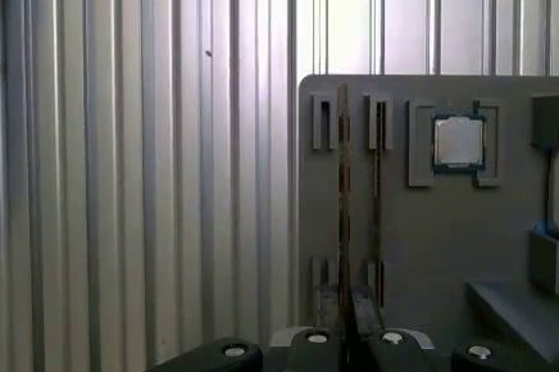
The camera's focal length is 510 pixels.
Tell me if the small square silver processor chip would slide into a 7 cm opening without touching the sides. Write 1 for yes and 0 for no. 1
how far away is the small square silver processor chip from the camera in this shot 33.4 cm
